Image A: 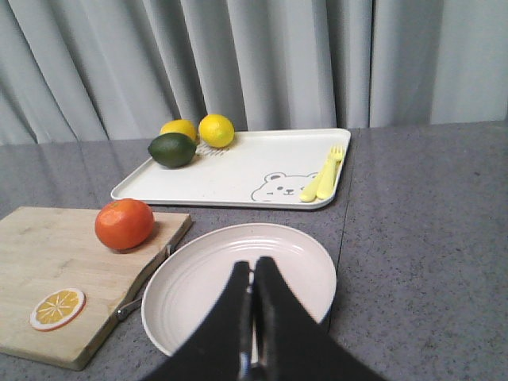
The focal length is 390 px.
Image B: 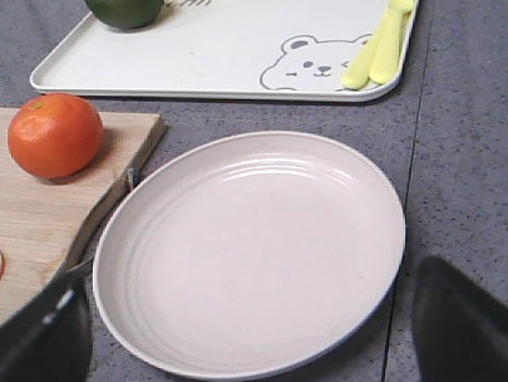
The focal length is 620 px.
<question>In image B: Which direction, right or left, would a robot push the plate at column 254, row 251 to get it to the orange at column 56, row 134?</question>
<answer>left</answer>
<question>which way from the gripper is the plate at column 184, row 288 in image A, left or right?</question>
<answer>left</answer>
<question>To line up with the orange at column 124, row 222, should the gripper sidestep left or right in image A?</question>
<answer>left</answer>
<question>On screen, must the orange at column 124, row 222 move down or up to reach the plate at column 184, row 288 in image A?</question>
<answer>down</answer>
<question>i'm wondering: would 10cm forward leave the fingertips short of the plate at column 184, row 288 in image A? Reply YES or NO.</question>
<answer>YES</answer>
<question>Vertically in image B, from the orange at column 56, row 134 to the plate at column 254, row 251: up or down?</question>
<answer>down</answer>
